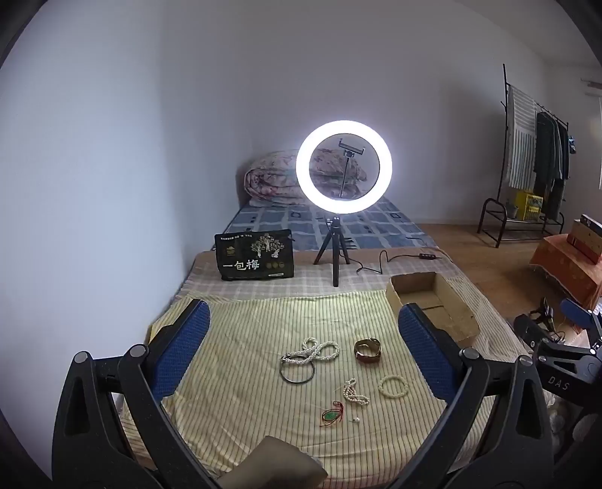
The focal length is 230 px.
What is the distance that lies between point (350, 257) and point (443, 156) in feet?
5.42

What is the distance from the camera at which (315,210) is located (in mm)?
1353

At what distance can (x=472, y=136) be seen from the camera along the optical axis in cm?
161.5

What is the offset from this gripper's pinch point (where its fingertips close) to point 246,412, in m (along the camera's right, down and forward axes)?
(-0.099, 0.279, 0.190)

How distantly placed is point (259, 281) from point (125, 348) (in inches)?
17.24

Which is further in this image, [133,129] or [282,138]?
[282,138]

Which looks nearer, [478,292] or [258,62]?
[478,292]

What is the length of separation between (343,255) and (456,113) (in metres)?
1.88

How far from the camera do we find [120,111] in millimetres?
334

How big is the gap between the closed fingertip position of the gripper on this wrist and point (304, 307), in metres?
0.48

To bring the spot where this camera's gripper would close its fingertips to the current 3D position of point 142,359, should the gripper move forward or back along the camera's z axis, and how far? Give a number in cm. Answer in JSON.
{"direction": "back", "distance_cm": 7.0}

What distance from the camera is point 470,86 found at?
54.95 inches

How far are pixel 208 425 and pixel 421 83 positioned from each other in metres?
2.36

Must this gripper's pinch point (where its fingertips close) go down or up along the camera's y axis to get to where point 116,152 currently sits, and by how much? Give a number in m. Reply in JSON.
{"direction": "up", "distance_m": 0.217}

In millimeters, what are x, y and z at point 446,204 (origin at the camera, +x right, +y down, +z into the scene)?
(1403, -321, 1926)

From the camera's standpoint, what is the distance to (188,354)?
0.09 metres

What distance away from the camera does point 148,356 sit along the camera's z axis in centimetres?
6.4

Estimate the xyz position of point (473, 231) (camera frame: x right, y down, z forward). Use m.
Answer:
(1.679, -0.055, 1.824)

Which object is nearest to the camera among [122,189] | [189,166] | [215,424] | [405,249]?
[215,424]

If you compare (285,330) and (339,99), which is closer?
(285,330)

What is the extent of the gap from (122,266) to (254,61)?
1.80 meters

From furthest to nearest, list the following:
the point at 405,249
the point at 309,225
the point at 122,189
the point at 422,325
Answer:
the point at 309,225 → the point at 405,249 → the point at 122,189 → the point at 422,325

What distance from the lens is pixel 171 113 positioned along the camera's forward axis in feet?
1.81

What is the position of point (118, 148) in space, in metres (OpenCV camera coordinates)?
(-0.398, -0.194, 0.356)

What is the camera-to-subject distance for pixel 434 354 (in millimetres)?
72

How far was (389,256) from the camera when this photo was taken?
82.0 centimetres

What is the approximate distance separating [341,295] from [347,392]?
0.30 m
